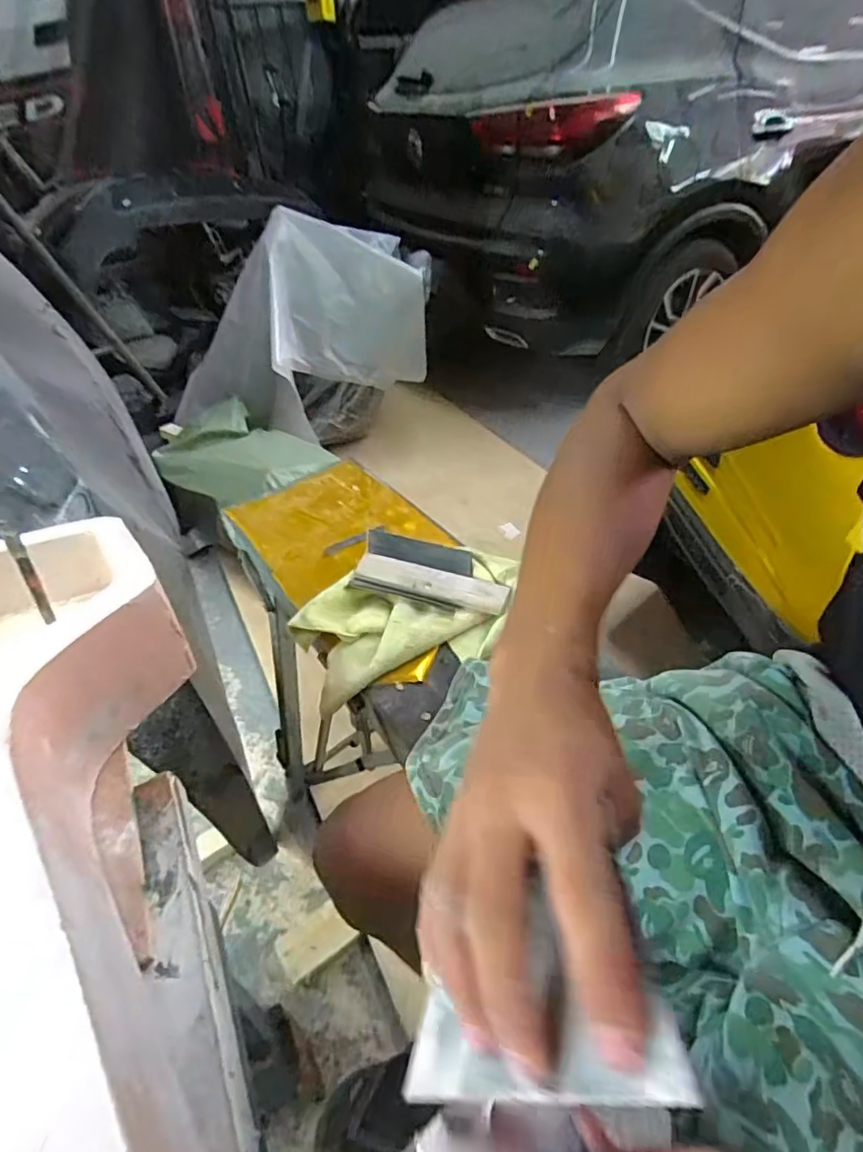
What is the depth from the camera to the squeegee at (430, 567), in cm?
73.7
